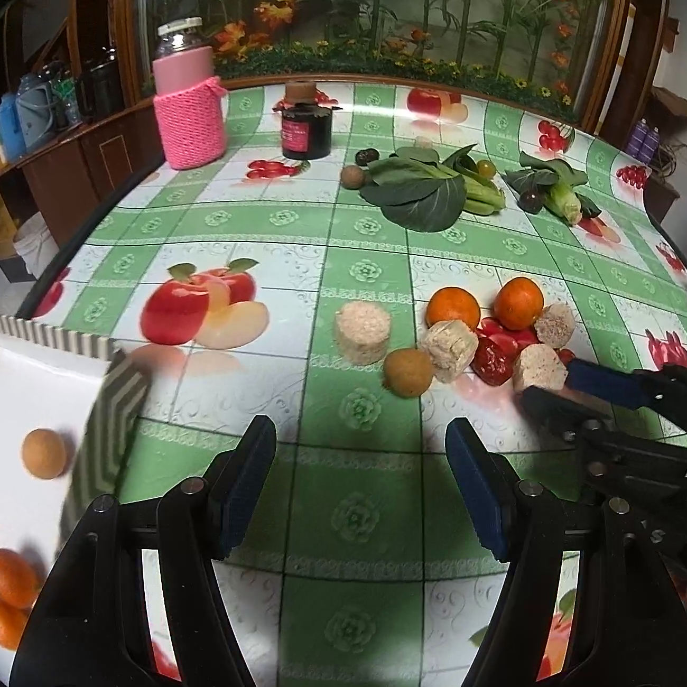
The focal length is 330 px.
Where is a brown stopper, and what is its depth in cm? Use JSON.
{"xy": [297, 91], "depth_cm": 25.4}
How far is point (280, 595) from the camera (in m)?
0.10
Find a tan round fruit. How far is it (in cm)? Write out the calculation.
Pixel: (409, 368)
Edges: (383, 373), (433, 373)
Span in the image = 433 - 383 = 50 px
True span ≈ 2.4 cm
Distance from the camera = focal length × true span / span in the image = 330 × 2.4 / 50 = 15.8 cm
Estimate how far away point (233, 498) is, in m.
0.07
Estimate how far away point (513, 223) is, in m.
0.27
